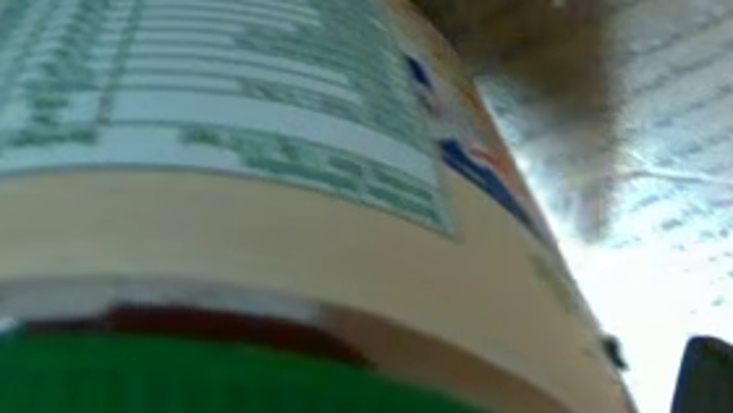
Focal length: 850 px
Q: How far away does point (530, 132) sit from the point where this was shot?
A: roughly 10.4cm
Q: How far away does point (498, 24) sit from the point where this was shot?
A: roughly 9.5cm
Q: How far away does point (640, 14) sit from the point where this was shot?
A: roughly 9.7cm
Q: How far away does point (666, 215) sit from the point where this was shot?
A: roughly 11.3cm
Q: How far away does point (223, 351) sit from the point where this was shot?
A: roughly 3.8cm
